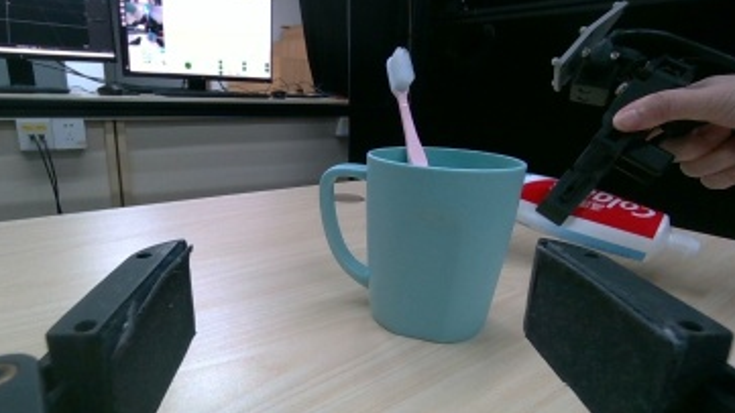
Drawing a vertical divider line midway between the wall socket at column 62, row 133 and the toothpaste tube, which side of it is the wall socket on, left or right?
left

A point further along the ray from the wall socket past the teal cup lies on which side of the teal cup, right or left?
right

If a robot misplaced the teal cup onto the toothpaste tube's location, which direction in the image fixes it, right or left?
left

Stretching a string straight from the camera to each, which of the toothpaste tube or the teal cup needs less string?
the teal cup

